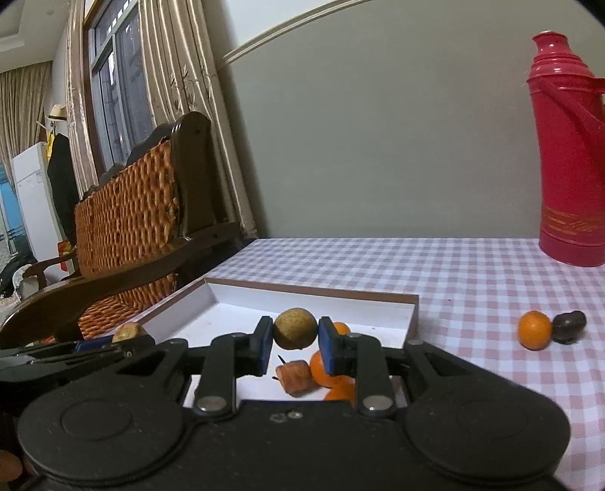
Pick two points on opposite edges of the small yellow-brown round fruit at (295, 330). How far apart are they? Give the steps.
Physical size ≈ 2.1 cm
Opposite edges: (295, 308), (295, 349)
Size in the image = 349 − 308 = 41 px
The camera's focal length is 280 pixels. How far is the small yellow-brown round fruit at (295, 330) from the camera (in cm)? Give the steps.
Depth = focal length × physical size ÷ size in the image = 280 × 2.1 ÷ 41 = 14.3 cm
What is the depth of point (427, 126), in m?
0.459
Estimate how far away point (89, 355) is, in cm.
12.6
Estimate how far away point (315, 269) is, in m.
0.498
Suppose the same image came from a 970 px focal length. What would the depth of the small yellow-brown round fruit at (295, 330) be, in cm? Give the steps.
Depth = focal length × physical size ÷ size in the image = 970 × 2.1 ÷ 41 = 49.7 cm
